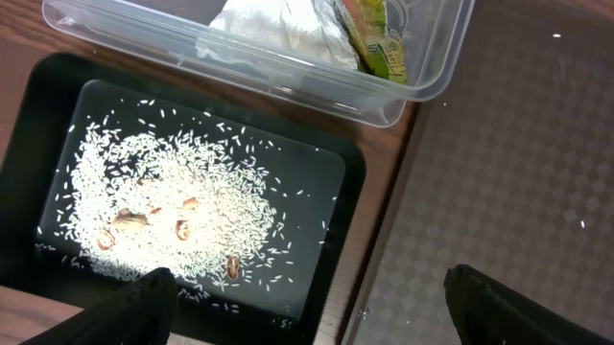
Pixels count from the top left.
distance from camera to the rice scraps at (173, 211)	11.0 inches
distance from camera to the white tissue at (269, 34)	10.6 inches
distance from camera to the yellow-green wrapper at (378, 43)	9.0 inches
